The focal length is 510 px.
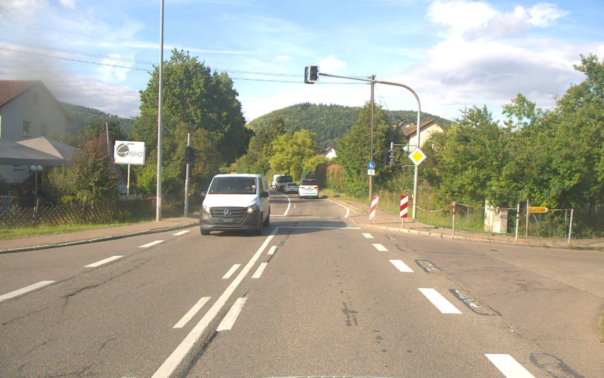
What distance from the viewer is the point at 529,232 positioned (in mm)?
18278

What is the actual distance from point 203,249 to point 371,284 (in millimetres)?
5656

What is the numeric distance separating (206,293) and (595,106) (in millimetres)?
17711

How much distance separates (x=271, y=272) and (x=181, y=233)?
8.32 meters

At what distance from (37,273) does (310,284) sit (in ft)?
17.3

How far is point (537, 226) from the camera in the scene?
717 inches

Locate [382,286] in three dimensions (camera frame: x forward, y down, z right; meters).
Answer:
(7.96, 1.43, 1.24)

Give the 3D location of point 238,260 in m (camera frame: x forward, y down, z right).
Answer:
(10.57, 1.40, -1.31)

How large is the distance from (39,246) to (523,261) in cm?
1169

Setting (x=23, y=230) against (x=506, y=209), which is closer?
(x=23, y=230)

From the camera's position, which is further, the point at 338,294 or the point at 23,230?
the point at 23,230

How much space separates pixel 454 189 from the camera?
24.2 metres

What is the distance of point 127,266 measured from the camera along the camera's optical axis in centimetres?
994

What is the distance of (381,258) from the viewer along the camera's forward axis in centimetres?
1089

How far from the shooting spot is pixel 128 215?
73.5ft

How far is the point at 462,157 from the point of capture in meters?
19.7

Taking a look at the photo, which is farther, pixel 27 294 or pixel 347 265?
pixel 347 265

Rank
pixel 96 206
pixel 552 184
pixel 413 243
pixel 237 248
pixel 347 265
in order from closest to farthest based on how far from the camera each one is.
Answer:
pixel 347 265, pixel 237 248, pixel 413 243, pixel 552 184, pixel 96 206

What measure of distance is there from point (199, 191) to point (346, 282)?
108 feet

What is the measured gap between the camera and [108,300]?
7.05m

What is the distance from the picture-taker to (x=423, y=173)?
38.1 m

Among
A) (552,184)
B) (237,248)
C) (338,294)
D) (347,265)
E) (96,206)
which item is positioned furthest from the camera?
(96,206)

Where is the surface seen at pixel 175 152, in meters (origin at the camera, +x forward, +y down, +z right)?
(39.26, -2.62, -9.61)
